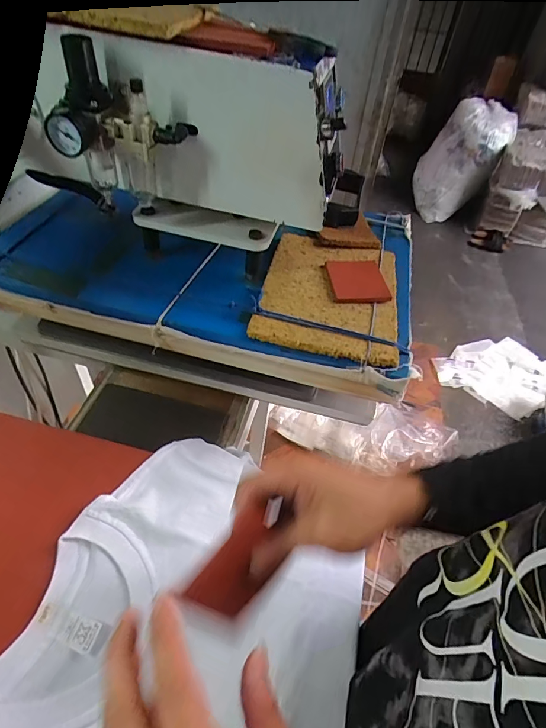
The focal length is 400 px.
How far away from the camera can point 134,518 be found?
1.445 feet

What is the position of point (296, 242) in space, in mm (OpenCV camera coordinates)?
(38, -192, 636)

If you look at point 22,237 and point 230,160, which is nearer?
point 230,160

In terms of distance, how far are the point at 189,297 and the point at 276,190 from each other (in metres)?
0.169

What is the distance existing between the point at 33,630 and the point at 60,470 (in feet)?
0.533

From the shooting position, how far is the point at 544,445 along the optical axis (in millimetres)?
360

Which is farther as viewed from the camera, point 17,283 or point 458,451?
point 458,451

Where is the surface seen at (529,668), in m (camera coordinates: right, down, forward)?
(0.120, 0.143, 0.189)

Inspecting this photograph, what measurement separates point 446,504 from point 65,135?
49.5cm

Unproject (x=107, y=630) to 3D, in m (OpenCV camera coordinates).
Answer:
(-0.155, 0.250, 0.378)

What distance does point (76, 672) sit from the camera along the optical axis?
35.4cm

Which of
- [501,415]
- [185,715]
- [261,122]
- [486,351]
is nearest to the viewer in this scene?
[185,715]

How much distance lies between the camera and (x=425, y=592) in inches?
13.24

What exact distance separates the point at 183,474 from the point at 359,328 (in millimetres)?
282

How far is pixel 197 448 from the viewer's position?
0.522 metres

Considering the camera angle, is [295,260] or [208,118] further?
[295,260]

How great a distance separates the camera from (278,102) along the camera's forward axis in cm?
39.5

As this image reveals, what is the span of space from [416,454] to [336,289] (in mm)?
1128

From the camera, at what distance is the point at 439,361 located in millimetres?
2083

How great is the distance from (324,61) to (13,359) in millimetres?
996

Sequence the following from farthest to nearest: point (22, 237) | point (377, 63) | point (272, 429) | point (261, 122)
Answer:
point (272, 429) > point (377, 63) > point (22, 237) > point (261, 122)

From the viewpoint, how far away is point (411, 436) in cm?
153.4

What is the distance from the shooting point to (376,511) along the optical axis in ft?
0.990
